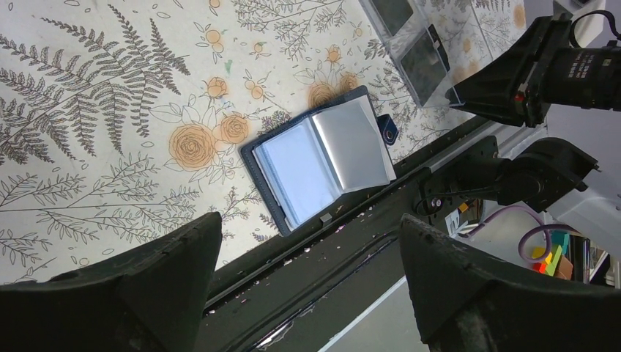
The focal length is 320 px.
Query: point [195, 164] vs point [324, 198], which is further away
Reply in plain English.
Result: Of point [195, 164] and point [324, 198], the more distant from the viewpoint is point [324, 198].
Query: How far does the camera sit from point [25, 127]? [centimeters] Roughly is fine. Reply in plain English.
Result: Point [25, 127] is at a depth of 21cm.
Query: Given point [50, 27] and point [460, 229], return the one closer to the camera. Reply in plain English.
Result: In the depth comparison of point [50, 27] and point [460, 229], the closer one is point [50, 27].
